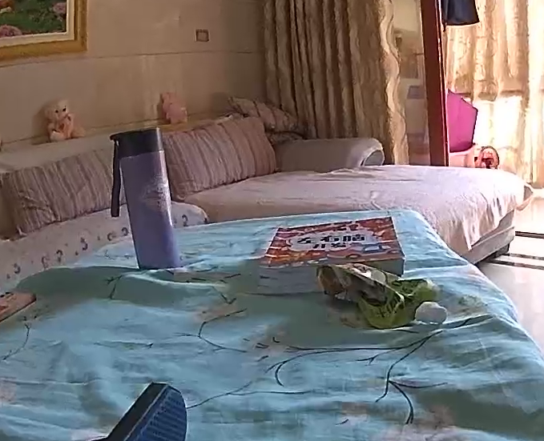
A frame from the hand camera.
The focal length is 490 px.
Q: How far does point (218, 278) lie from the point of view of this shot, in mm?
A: That's 613 mm.
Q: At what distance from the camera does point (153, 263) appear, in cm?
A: Close to 66.4 cm.
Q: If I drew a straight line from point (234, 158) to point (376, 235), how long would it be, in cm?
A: Estimated: 202.8 cm.
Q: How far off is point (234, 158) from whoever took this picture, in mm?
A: Looks like 2580 mm.
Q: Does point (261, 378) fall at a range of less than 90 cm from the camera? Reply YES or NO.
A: YES
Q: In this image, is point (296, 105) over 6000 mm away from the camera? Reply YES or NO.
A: NO
